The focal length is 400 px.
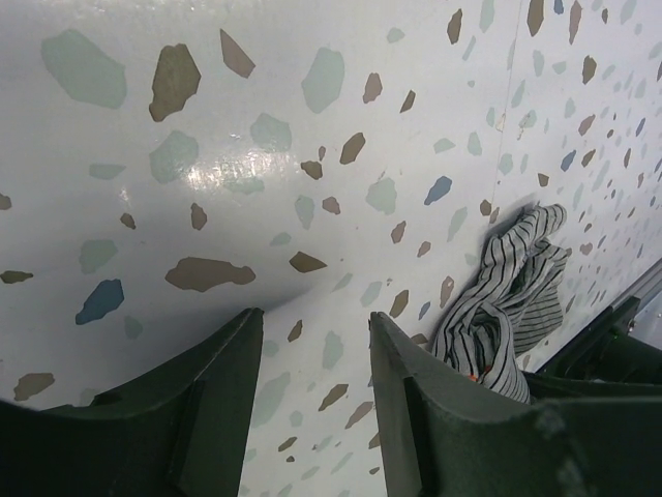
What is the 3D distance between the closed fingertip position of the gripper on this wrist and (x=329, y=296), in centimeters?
2.7

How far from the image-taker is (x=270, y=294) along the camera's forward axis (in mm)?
154

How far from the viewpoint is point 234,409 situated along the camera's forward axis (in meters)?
0.10

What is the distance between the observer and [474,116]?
19.1 cm

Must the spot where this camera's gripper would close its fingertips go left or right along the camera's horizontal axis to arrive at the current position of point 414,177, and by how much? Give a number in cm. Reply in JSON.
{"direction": "right", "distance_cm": 4.2}

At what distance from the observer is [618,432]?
32mm

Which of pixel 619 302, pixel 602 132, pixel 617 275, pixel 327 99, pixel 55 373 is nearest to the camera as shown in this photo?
pixel 55 373

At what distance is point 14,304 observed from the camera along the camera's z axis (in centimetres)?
10.3

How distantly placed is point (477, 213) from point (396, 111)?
0.297 ft

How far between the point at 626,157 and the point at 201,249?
1.194ft

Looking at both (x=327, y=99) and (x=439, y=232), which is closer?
(x=327, y=99)

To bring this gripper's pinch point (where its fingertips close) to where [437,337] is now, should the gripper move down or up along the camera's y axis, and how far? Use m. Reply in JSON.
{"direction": "down", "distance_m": 0.026}

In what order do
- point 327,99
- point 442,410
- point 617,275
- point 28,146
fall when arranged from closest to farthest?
point 442,410 < point 28,146 < point 327,99 < point 617,275

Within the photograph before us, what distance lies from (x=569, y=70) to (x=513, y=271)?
0.12 meters

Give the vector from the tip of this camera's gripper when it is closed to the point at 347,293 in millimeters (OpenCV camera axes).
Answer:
(12, -6, 32)

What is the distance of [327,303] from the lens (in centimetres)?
17.5

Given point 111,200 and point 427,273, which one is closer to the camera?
point 111,200

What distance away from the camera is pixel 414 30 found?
5.91 inches

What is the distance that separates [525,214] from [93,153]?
0.24 metres

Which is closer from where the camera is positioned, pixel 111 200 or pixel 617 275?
pixel 111 200

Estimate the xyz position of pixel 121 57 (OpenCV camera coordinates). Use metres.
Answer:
(-0.053, -0.048, 0.098)

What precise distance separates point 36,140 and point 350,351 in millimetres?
149

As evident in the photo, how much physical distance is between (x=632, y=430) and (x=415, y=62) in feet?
0.50

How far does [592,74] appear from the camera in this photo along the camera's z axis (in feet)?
0.81

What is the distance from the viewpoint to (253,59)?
0.386 ft

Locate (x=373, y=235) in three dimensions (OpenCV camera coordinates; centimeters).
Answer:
(1.6, -0.7, 17.7)

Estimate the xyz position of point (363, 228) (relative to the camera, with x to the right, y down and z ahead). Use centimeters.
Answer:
(1.1, -1.0, 17.2)
